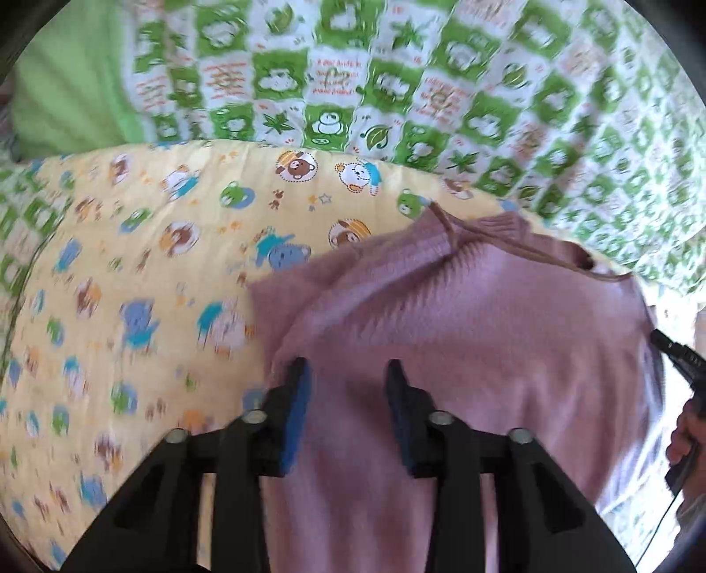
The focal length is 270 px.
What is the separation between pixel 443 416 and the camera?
0.073m

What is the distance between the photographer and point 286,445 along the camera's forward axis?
0.213 ft

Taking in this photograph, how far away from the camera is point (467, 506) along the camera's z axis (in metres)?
0.040

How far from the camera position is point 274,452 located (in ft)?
0.204

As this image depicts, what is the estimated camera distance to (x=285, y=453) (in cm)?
6.3

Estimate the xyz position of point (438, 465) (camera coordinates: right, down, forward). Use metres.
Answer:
(0.024, 0.047, 0.059)

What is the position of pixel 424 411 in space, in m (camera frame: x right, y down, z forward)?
(0.024, 0.038, 0.078)

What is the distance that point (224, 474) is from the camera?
0.048 metres

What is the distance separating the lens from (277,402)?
0.080 metres

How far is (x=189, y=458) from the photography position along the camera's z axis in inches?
2.15

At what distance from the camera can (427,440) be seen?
0.067 metres

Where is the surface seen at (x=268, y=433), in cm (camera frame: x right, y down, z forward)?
(-2.3, 4.1, 6.8)
